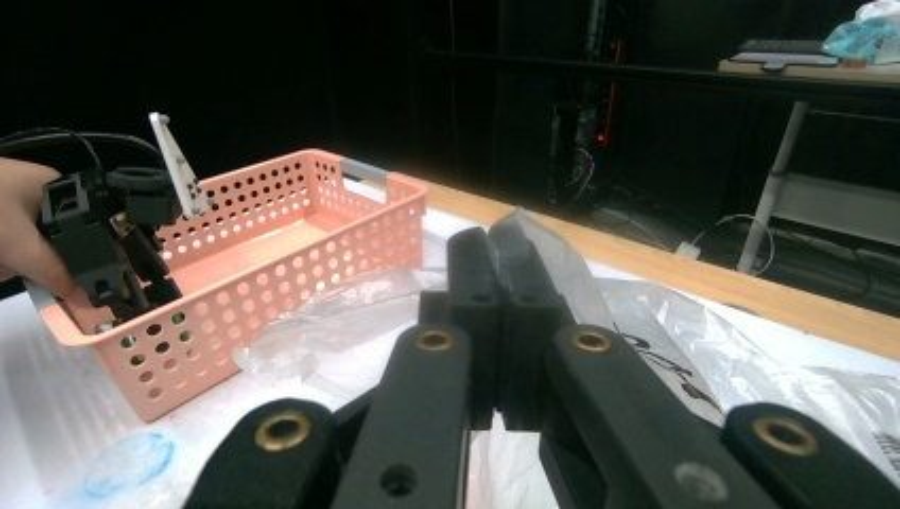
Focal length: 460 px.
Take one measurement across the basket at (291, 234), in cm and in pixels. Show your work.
Physical span ≈ 28.1 cm
Edges: (94, 351), (394, 174)
Apparent span = √((394 - 94)² + (351 - 174)²) = 348 px
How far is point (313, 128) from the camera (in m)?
1.40
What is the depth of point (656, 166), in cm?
187.3
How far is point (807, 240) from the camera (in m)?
1.62
